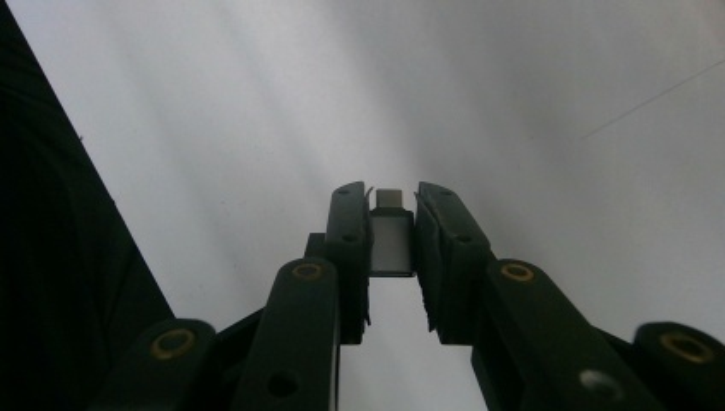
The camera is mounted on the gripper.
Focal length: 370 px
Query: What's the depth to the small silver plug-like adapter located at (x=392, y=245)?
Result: approx. 0.107 m
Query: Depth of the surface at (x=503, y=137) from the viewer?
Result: approx. 0.167 m
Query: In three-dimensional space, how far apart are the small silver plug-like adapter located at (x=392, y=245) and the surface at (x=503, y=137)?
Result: approx. 0.092 m
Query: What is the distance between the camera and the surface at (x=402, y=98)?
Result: approx. 0.172 m
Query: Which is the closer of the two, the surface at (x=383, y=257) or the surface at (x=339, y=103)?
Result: the surface at (x=383, y=257)
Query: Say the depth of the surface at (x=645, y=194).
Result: approx. 0.161 m
